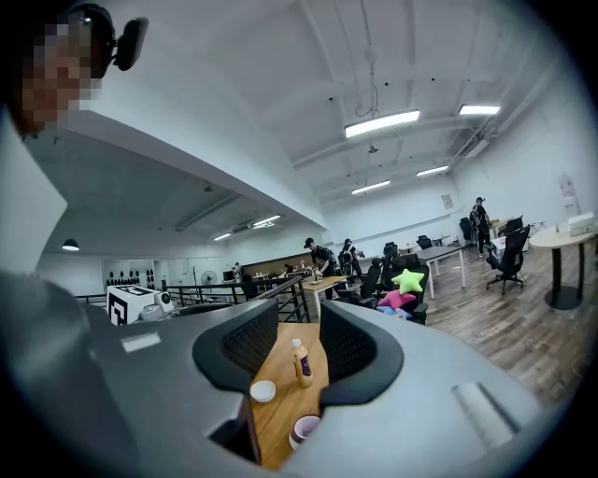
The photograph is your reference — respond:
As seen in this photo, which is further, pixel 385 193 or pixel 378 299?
pixel 385 193

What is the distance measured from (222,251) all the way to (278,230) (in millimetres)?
2727

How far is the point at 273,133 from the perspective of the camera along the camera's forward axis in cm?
238.3

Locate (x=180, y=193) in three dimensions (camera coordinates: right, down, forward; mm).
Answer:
(-3282, -1106, 3170)

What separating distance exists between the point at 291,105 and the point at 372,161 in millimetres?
2941

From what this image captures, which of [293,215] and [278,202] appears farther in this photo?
[293,215]

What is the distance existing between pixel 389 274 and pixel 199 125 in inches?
102.61

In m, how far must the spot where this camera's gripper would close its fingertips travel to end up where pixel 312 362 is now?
0.747

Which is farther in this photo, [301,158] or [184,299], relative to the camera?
[184,299]

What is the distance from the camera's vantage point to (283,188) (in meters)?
2.373

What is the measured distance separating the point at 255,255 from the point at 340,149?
17.141 ft

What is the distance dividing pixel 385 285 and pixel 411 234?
12.038ft

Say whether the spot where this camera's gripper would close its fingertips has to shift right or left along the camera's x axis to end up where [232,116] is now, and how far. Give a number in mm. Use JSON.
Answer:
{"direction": "left", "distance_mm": 839}

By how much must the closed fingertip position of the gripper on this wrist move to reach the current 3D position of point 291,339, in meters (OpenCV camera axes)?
(-0.041, 0.663, 0.715)

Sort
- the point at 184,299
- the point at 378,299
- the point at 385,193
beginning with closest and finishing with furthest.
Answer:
the point at 378,299
the point at 184,299
the point at 385,193

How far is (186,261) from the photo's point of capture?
496.2 cm

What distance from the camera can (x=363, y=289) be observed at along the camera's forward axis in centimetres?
207.5

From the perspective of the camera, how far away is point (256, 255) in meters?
6.136

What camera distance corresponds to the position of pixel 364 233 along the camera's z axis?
17.410 ft

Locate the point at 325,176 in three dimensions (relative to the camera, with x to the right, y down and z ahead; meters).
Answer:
(0.831, -1.775, 4.204)

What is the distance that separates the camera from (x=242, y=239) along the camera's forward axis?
6.101 meters

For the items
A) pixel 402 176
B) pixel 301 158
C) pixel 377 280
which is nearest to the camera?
pixel 377 280

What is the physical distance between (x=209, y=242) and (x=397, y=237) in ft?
25.598

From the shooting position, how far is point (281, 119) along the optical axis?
6.937 feet

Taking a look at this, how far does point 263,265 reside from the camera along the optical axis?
21.592 feet

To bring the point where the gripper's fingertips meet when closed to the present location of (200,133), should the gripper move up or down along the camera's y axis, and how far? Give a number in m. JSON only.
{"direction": "up", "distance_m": 0.930}

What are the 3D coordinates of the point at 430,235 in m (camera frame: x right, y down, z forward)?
(5.011, 0.085, 4.249)
